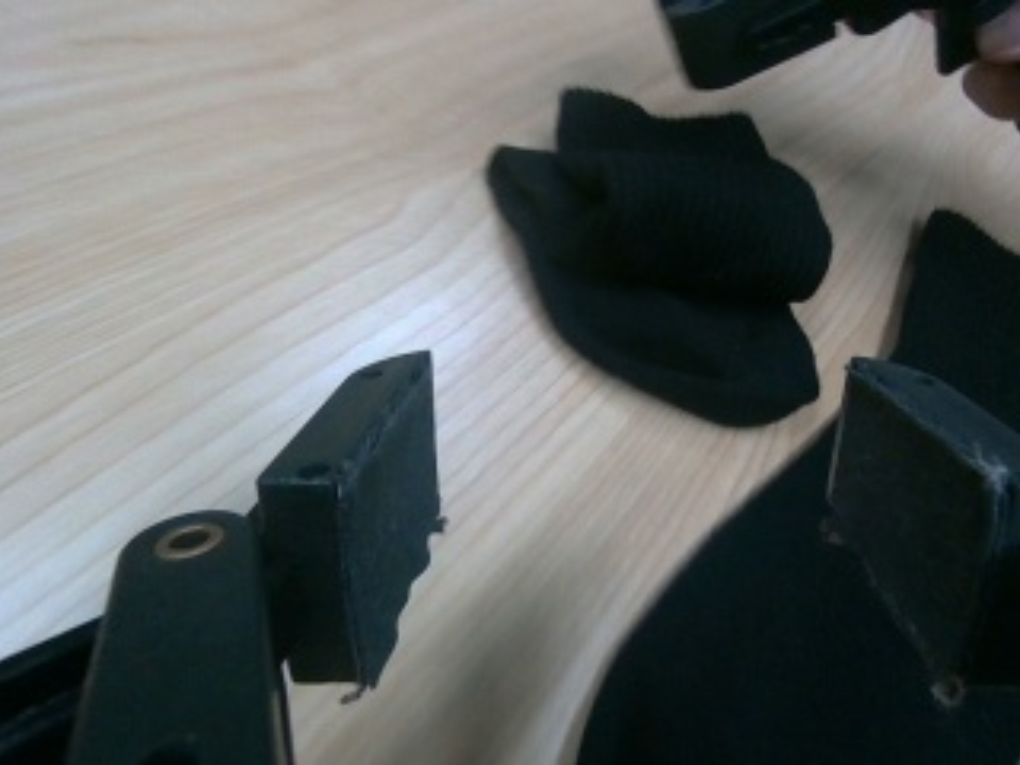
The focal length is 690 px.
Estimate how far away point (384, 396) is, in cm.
8.8
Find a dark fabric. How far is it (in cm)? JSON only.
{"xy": [670, 227], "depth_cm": 17.7}
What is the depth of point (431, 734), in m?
0.121
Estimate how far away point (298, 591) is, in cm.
7.1
